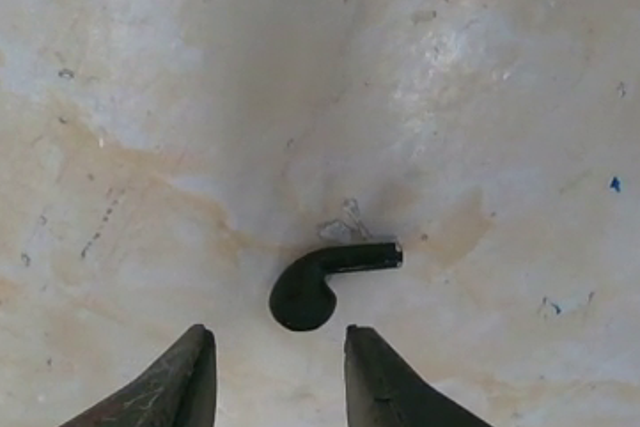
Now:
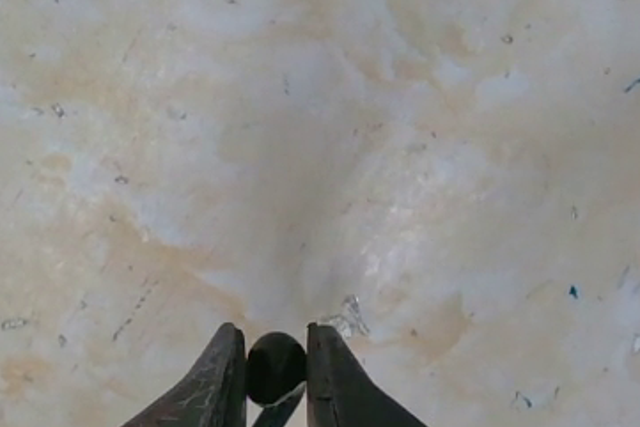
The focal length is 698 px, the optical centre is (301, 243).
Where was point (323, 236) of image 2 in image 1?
[313, 130]
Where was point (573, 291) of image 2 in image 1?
[615, 183]
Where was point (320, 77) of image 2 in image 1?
out of view
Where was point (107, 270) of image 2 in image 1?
[64, 179]
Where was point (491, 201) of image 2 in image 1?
[518, 79]
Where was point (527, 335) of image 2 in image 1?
[558, 236]
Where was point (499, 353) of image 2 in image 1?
[524, 256]
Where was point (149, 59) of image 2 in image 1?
out of view
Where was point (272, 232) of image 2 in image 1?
[251, 128]
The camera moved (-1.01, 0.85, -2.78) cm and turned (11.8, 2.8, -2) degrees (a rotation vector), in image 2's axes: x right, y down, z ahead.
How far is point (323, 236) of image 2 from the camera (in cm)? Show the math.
Match in image 1: (313, 130)
Lens distortion: small
Without the rotation = (313, 130) rotated by (-11.8, -2.8, 2) degrees = (280, 275)
Disparity in x = 280 - 323 = -43 px
Pixels from centre = 280 - 301 = -21 px
Depth = (focal length * move right - pixels from centre * move ahead) / disparity = (698 * (-1.01) - (-21) * (-2.78)) / (-43) = (-704.98 - 58.38) / (-43) = -763.36 / (-43) = 17.8 cm
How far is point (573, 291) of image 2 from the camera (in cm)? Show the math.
Match in image 1: (615, 183)
Lens distortion: small
Without the rotation = (615, 183) rotated by (-11.8, -2.8, 2) degrees = (576, 337)
Disparity in y = 337 - 291 = 46 px
Pixels from centre = 337 - 243 = 94 px
Depth = (focal length * move down - pixels from centre * move ahead) / disparity = (698 * 0.85 - 94 * (-2.78)) / 46 = (593.3 - (-261.32)) / 46 = 854.62 / 46 = 18.6 cm
